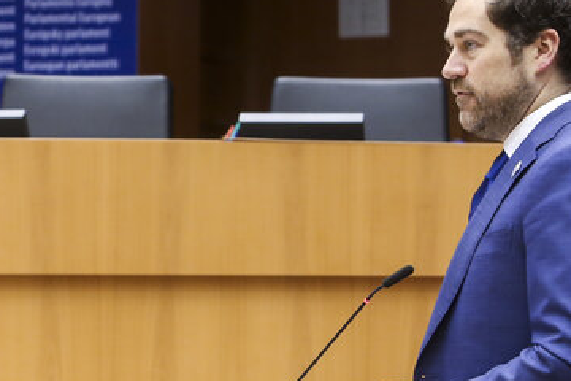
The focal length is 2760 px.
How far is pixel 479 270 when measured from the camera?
333 centimetres

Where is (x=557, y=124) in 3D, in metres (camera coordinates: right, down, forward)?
(0.33, -0.08, 3.35)

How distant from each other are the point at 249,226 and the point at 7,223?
1.66 feet

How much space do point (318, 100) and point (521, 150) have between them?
4129 millimetres

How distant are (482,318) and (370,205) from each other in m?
2.46

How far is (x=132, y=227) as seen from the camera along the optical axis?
5749 mm

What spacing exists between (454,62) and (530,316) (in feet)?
1.45

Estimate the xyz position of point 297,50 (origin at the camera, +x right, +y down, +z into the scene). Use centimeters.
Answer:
(6, -65, 1287)

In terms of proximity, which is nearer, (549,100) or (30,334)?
(549,100)

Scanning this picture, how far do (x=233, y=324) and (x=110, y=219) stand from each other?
34 centimetres

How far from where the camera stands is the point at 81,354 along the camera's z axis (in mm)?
5710

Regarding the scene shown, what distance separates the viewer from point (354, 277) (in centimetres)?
575

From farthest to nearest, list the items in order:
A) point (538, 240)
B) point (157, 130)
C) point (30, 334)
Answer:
point (157, 130), point (30, 334), point (538, 240)

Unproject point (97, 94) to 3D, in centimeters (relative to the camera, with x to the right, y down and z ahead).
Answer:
(-51, -26, 742)

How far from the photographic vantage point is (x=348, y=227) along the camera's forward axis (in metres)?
5.77

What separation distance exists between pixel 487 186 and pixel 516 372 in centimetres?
46

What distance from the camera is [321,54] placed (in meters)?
12.8

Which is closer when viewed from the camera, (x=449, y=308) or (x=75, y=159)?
(x=449, y=308)

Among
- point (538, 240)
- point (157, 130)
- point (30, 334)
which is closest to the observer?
point (538, 240)

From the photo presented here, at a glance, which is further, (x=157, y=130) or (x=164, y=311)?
(x=157, y=130)

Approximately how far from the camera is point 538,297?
10.3ft

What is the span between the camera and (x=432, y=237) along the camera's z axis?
5768 millimetres

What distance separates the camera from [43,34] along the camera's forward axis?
11943 millimetres
